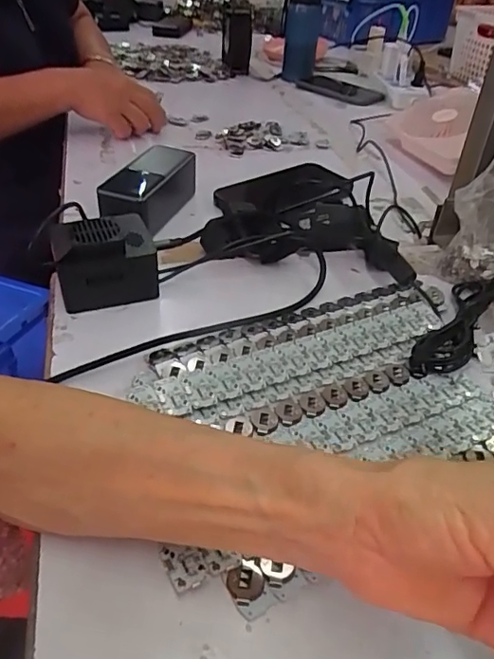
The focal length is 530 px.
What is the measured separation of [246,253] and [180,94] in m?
0.697

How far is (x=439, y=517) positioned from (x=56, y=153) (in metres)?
0.801

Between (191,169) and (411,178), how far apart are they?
315 millimetres

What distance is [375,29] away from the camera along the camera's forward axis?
109.5 centimetres

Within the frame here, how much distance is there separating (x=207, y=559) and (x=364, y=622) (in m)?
0.079

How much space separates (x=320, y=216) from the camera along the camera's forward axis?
52.0cm

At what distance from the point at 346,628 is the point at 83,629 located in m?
0.120

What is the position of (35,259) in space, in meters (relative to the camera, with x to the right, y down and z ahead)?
(-0.385, -0.128, 0.957)

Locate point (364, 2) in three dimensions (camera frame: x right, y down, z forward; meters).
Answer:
(0.294, -0.817, 1.312)

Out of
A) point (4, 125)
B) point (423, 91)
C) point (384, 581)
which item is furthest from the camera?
point (423, 91)

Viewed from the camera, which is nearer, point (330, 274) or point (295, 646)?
point (295, 646)

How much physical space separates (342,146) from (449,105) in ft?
0.527

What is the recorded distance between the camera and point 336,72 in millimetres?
1166

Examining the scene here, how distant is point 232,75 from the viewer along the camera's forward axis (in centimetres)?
112.1

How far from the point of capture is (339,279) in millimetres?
488

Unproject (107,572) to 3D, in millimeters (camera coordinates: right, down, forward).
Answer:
(-68, 119, 259)

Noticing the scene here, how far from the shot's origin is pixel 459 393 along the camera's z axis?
36.7 centimetres

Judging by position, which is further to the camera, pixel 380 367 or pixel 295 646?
pixel 380 367

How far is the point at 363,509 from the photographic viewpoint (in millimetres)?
192

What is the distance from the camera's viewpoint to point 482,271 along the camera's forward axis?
0.464m

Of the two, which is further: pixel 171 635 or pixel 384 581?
pixel 171 635

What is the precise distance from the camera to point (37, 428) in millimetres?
251

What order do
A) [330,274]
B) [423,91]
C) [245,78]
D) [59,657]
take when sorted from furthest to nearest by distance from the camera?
[245,78] > [423,91] > [330,274] > [59,657]
